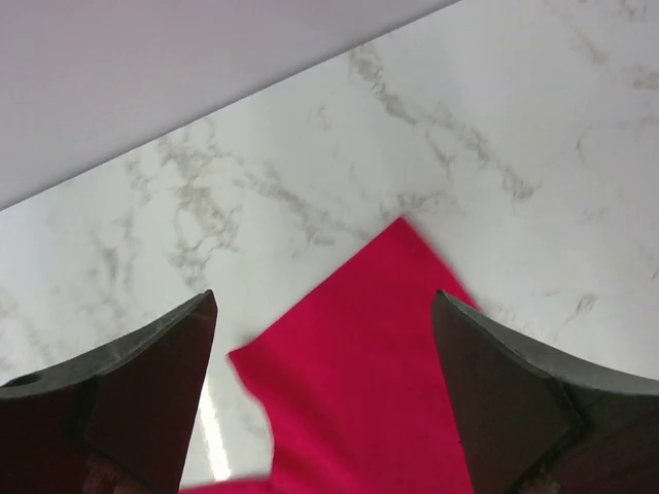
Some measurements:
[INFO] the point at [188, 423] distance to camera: 12.2 cm.
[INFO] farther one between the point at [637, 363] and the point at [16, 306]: The point at [16, 306].
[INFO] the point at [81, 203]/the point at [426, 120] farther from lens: The point at [81, 203].
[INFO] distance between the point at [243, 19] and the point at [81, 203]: 22.9 cm.
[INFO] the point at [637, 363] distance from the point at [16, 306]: 49.2 cm.
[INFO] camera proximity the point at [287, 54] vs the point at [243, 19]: The point at [243, 19].
